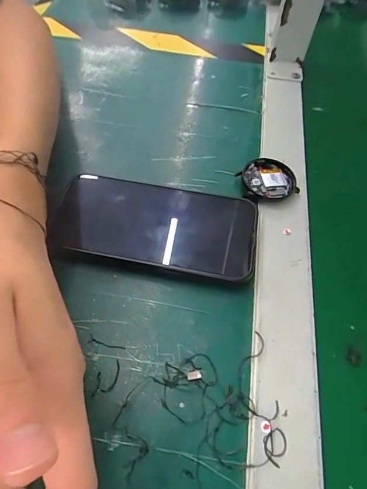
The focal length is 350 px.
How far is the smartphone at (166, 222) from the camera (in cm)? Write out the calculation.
Edges: (58, 208), (254, 243)
Actual size across the view ≈ 14.8 cm
Size in the image = √((254 - 58)² + (243 - 208)²) = 199 px
Distance from the camera = focal length × actual size / size in the image = 350 × 14.8 / 199 = 26.0 cm
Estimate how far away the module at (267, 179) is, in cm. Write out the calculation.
Edges: (235, 176), (295, 176)
Actual size across the view ≈ 5.0 cm
Size in the image = 295 - 235 = 60 px
Distance from the camera = focal length × actual size / size in the image = 350 × 5.0 / 60 = 29.2 cm
